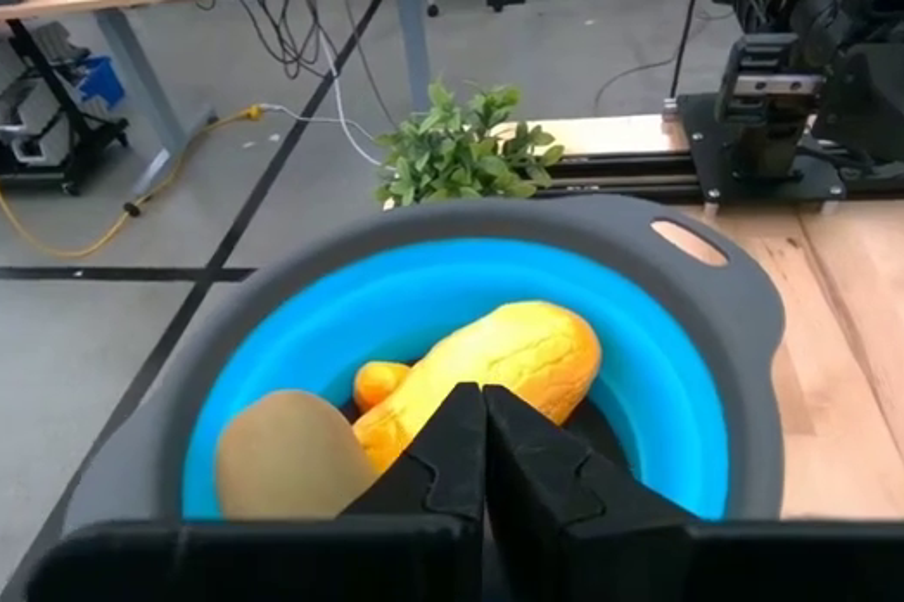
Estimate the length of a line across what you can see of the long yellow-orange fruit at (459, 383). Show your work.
True size: about 9.0 cm
Edge pixels: (378, 405), (598, 347)
Size in the image = sqrt((598 - 378)^2 + (405 - 347)^2) = 228 px
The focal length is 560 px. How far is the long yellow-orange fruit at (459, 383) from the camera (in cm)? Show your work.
Distance = focal length * true size / size in the image = 560 * 9.0 / 228 = 22.1 cm
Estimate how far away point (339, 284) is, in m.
0.249
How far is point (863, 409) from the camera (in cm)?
39.6
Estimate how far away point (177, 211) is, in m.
2.260
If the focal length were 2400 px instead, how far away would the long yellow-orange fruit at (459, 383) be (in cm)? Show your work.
Distance = focal length * true size / size in the image = 2400 * 9.0 / 228 = 94.7 cm
